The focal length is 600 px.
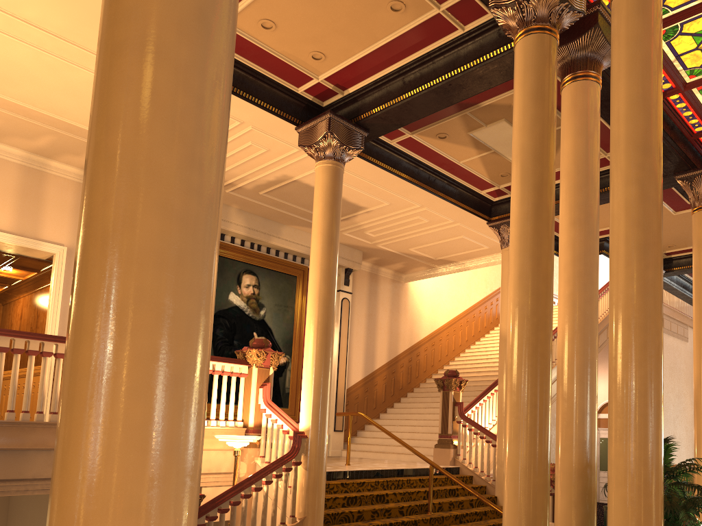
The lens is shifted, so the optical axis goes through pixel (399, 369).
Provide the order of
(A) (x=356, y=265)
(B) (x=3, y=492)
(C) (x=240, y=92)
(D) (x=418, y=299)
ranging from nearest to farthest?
(B) (x=3, y=492) → (C) (x=240, y=92) → (A) (x=356, y=265) → (D) (x=418, y=299)

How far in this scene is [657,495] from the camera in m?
3.87

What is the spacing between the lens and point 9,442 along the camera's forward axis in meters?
5.80

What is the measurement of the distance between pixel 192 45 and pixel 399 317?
14297 mm

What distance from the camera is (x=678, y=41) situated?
20.1ft

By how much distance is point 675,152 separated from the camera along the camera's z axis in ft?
25.9

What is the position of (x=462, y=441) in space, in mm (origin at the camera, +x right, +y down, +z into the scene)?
(1243, 1374, 11310)

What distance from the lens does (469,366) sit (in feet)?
54.1

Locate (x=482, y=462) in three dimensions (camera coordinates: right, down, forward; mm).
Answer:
(1512, 1653, 10522)

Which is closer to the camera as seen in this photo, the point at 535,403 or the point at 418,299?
the point at 535,403

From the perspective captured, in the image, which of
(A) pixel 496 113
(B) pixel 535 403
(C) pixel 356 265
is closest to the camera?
(B) pixel 535 403

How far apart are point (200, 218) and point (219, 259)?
35.0ft

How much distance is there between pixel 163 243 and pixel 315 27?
5.65 m

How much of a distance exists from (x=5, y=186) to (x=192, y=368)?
993 cm

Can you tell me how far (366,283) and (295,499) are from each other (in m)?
8.91

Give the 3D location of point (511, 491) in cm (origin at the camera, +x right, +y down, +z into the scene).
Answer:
(87, 92, 447)

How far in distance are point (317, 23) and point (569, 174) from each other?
3045 mm

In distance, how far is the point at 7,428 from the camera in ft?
19.0

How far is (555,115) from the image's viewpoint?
4807mm

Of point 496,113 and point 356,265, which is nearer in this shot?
point 496,113

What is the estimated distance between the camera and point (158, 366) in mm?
1436

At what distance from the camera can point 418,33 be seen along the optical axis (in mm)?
6159

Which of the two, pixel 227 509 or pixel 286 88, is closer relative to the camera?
pixel 227 509
